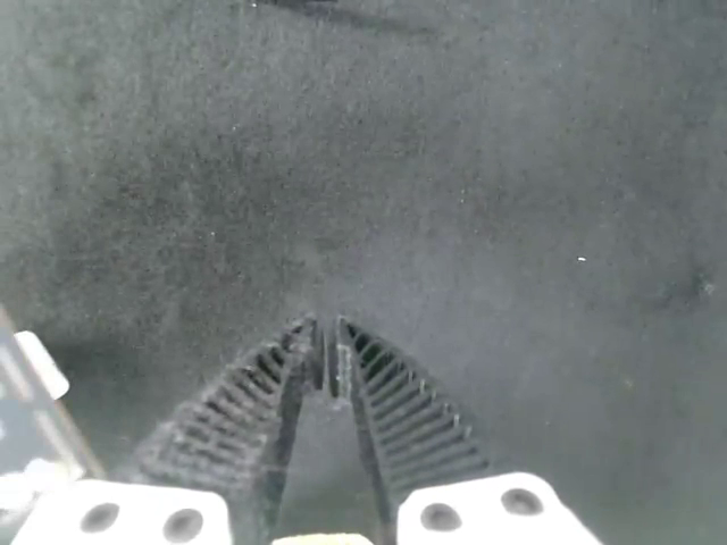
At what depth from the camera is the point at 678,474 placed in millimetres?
216

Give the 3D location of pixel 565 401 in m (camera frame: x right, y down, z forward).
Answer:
(0.084, 0.055, 0.209)

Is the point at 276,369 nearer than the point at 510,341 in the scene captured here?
Yes

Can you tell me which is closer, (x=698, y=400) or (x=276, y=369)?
(x=276, y=369)

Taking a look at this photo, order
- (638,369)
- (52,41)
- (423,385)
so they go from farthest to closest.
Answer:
(638,369), (52,41), (423,385)

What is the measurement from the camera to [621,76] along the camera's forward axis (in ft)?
0.622

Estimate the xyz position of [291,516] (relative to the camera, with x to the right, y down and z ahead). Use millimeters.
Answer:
(-27, 103, 212)

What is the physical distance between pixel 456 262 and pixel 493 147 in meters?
0.045

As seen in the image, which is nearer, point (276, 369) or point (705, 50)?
point (276, 369)

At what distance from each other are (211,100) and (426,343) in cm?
12.1

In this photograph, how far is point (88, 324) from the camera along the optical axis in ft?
0.647

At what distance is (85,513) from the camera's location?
7.3cm

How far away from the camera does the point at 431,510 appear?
0.247ft

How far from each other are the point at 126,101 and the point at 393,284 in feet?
0.386

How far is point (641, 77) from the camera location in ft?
0.623

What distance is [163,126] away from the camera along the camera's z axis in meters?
0.187

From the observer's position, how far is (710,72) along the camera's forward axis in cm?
19.0

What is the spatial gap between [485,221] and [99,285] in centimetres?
14.8

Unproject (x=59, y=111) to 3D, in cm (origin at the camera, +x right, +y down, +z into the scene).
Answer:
(-10.6, -5.5, 18.5)

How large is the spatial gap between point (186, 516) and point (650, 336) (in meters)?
0.193

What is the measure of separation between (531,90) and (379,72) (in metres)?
0.056

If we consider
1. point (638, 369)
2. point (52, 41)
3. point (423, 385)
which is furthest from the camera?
point (638, 369)

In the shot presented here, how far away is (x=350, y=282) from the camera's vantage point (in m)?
0.198
